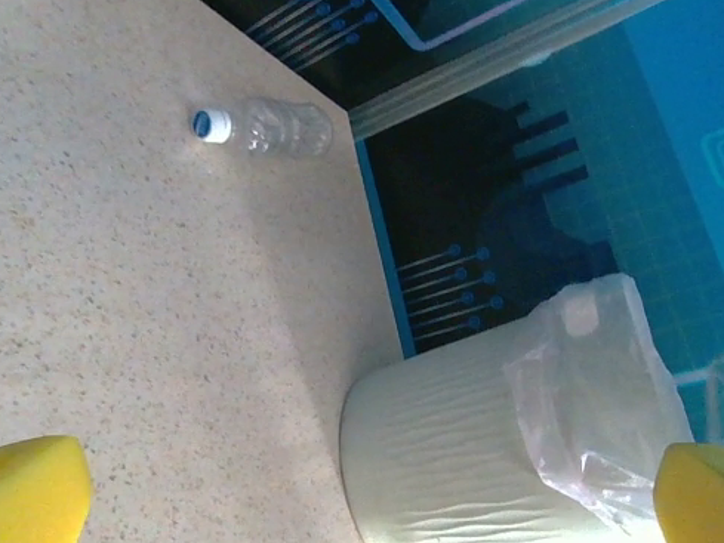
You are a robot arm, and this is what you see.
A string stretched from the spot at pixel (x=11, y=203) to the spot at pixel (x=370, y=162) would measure 0.653 meters.
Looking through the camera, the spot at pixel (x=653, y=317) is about 0.720 meters away.
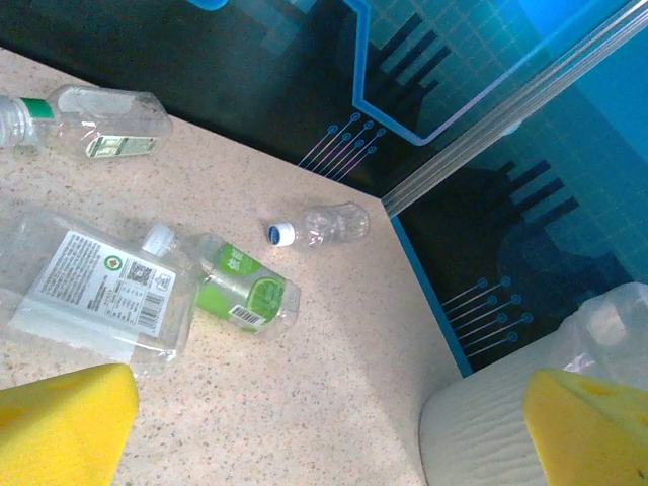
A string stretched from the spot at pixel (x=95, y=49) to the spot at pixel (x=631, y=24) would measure 0.785 meters.
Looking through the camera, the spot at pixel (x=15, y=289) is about 0.243 meters away.
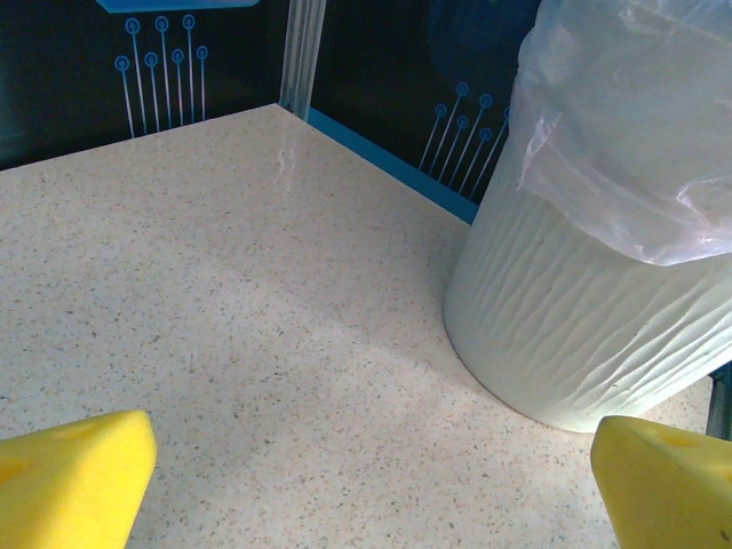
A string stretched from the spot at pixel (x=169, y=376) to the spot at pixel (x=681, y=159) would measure 0.357 meters.
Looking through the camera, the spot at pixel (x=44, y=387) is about 0.315 meters away.
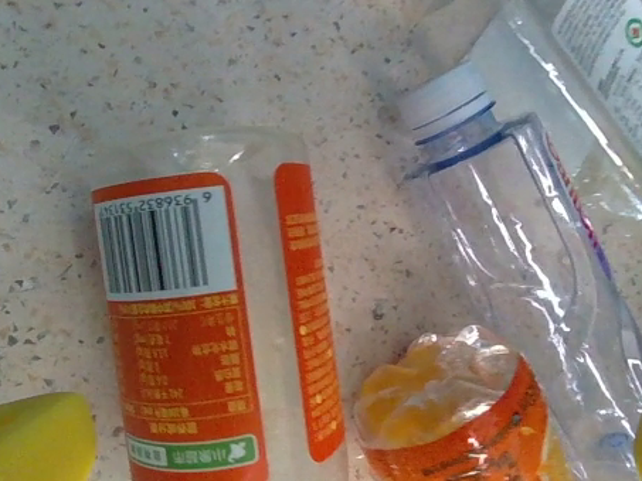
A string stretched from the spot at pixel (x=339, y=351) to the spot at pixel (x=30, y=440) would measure 0.134 meters.
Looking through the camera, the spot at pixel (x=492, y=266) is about 0.197 meters away.
